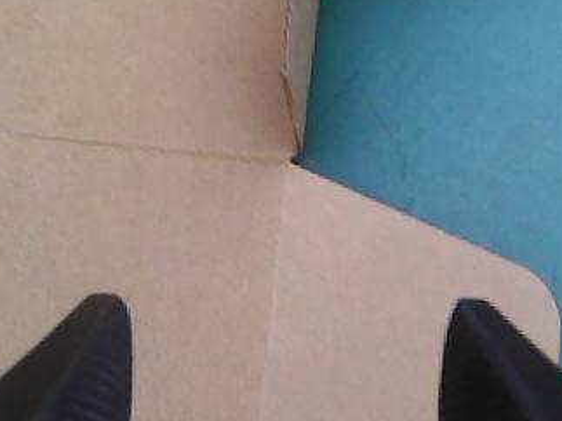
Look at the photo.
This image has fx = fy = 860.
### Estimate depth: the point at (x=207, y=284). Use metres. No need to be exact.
From the viewpoint of this photo, the point at (x=207, y=284) is 0.33 m away.

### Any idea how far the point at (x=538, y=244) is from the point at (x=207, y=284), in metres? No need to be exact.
The Euclidean distance from the point at (x=538, y=244) to the point at (x=207, y=284) measures 0.12 m.

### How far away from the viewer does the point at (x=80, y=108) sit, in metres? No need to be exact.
In this image, the depth of the point at (x=80, y=108) is roughly 0.34 m.

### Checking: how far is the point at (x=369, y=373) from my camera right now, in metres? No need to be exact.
The camera sees the point at (x=369, y=373) at a depth of 0.31 m.

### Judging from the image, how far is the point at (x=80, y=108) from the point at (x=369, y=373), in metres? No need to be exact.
Measured point to point, the point at (x=80, y=108) and the point at (x=369, y=373) are 0.15 m apart.

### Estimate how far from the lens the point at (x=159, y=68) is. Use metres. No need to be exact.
The point at (x=159, y=68) is at a depth of 0.34 m.

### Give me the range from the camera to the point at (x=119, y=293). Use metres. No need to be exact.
Seen from the camera, the point at (x=119, y=293) lies at a depth of 0.33 m.

